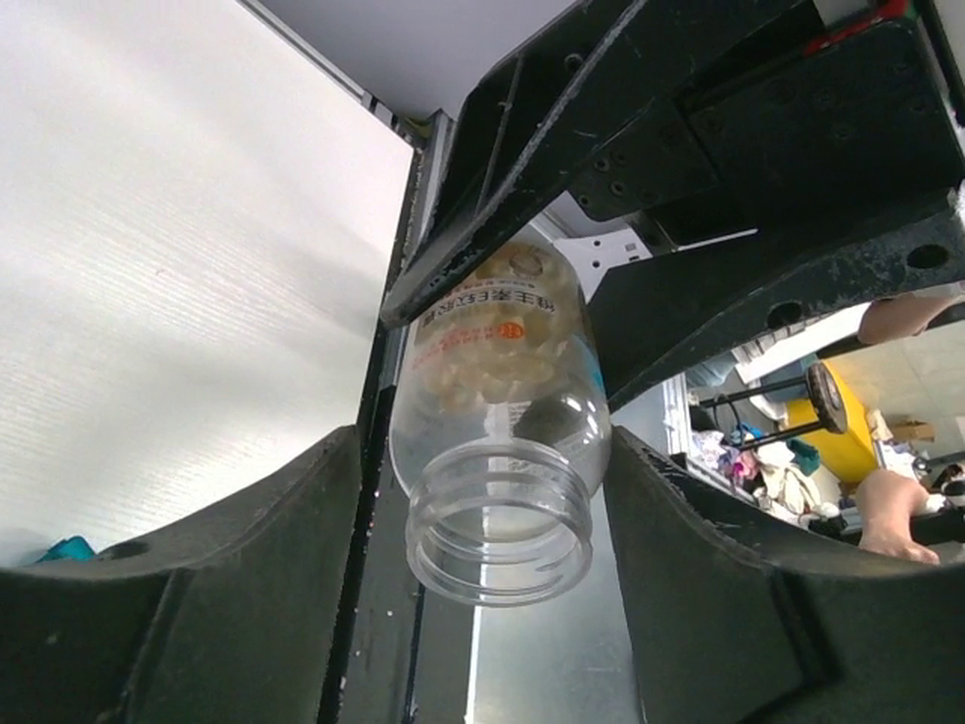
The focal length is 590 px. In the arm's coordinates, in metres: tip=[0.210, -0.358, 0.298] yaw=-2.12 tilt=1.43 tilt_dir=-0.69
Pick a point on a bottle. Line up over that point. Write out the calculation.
Bottle: at (501, 415)
Where the gripper would land: (480, 436)
Offset right in the picture ≈ -0.021 m, ignoring height (the point only appears right of the landing spot because of the viewpoint)
Offset up in the picture ≈ -0.009 m, ignoring height (the point only appears above the landing spot because of the viewpoint)
Picture right, in the arm's axes = (cos(yaw), sin(yaw)) = (cos(-2.12), sin(-2.12)) = (-0.522, -0.853)
Picture up, in the arm's axes = (-sin(yaw), cos(yaw)) = (0.853, -0.522)
Move = offset right × picture right + offset up × picture up = -0.021 × (-0.522, -0.853) + (-0.009) × (0.853, -0.522) = (0.003, 0.023) m
Target = tip + move = (0.210, -0.358) + (0.003, 0.023) = (0.213, -0.335) m
Distance to move = √(0.003² + 0.023²) = 0.023 m
Already lined up (within 0.02 m)? 0.023 ≥ 0.02, so no
